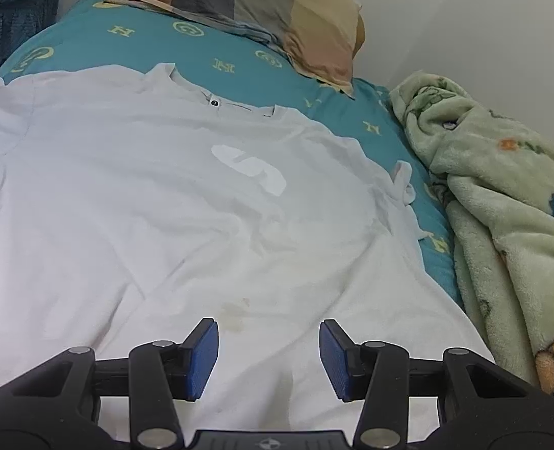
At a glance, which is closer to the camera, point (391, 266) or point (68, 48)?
point (391, 266)

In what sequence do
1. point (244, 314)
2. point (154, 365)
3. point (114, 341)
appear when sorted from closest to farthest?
1. point (154, 365)
2. point (114, 341)
3. point (244, 314)

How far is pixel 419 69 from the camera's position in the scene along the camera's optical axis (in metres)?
1.269

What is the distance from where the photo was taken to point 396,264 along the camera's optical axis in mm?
370

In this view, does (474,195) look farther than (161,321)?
Yes

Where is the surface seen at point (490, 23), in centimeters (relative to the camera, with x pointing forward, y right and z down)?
(97.8, 70.2, -66.7)

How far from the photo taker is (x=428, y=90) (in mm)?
869

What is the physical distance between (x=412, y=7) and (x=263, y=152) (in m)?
1.171

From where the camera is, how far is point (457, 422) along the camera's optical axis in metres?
0.058

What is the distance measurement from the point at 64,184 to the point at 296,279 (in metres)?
0.199

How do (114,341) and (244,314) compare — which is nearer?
(114,341)

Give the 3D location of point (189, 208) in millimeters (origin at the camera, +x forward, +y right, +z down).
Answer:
(307, -71, -14)

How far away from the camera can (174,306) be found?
0.767ft

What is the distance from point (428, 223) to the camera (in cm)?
59.8

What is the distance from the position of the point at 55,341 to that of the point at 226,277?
131mm

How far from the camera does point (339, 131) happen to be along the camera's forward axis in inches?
27.86

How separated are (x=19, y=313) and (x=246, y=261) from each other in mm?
172

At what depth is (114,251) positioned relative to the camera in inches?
9.67

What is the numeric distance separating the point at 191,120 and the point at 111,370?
34.8 centimetres

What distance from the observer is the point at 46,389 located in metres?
0.072

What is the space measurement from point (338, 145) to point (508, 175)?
0.914ft

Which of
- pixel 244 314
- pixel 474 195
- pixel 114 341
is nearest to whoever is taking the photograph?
pixel 114 341

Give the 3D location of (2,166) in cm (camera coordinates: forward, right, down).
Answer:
(24.8, -22.1, -5.0)
